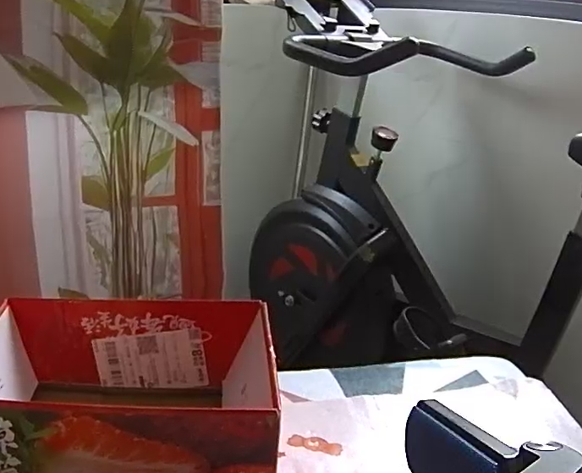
(1) Which has the larger distance to the camera, point x=123, y=245 or point x=342, y=129?
A. point x=342, y=129
B. point x=123, y=245
Solution: A.
(2) Which has the larger distance to the camera, point x=458, y=167 or point x=188, y=144?
A. point x=188, y=144
B. point x=458, y=167
Solution: B.
(3) Which has the larger distance to the camera, point x=223, y=305 or point x=493, y=138?
A. point x=223, y=305
B. point x=493, y=138
Solution: B.
